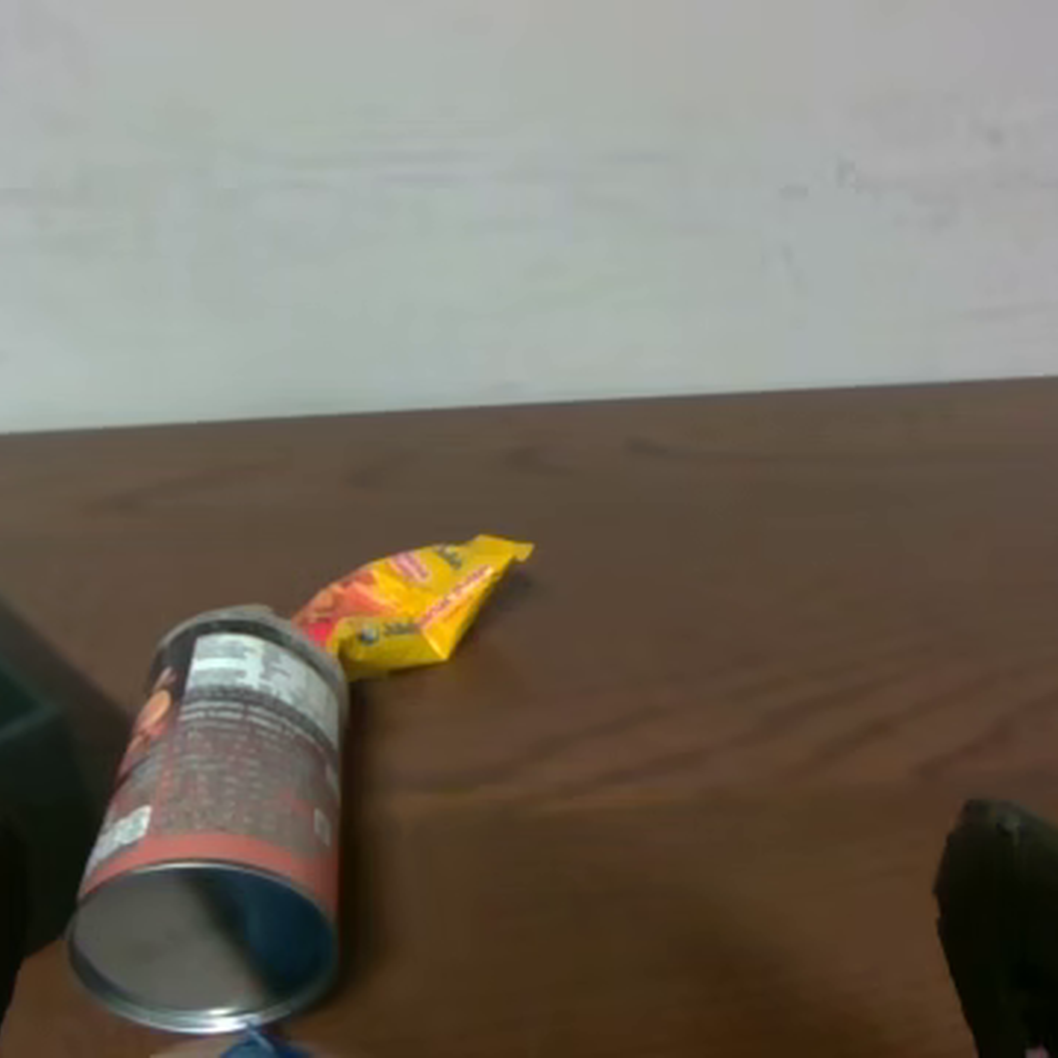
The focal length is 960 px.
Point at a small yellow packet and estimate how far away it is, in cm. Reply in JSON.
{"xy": [392, 615], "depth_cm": 37.5}
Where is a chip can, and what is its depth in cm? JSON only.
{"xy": [201, 936], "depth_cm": 23.3}
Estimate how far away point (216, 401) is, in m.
0.593
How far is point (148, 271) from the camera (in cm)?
54.9
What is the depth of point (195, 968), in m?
0.239
